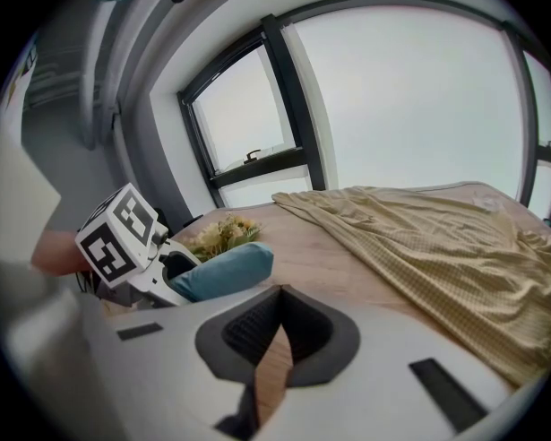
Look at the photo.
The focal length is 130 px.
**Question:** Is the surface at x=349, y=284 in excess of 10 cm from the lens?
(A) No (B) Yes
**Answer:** (B) Yes

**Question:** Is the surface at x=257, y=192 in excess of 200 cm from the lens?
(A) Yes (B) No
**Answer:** (B) No

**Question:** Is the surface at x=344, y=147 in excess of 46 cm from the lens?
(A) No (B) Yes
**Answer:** (B) Yes

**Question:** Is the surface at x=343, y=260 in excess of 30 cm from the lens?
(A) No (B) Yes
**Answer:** (A) No

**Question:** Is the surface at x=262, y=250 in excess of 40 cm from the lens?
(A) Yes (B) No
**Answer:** (B) No

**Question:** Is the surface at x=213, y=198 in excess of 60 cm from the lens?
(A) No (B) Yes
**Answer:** (B) Yes

